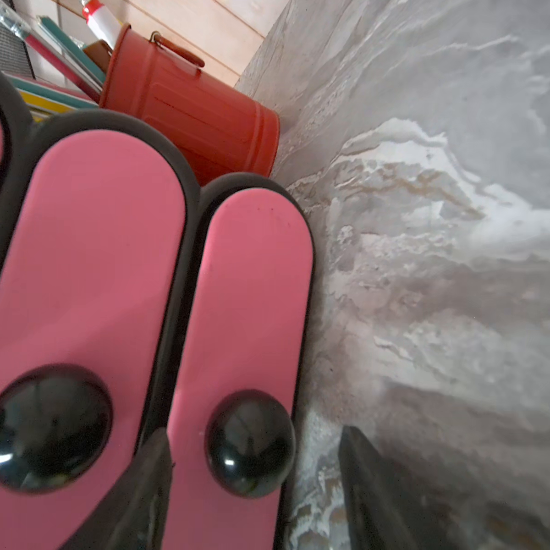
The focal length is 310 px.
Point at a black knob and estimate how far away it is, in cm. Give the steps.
Location: (250, 430)
Edges: (205, 443), (295, 443)
Size in pixels = 295 - 205 = 90 px
Actual size ≈ 3.1 cm
Depth = focal length × actual size / size in pixels = 310 × 3.1 / 90 = 10.7 cm
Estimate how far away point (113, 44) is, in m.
0.185
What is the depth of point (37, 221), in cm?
9.7
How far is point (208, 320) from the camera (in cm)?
11.6
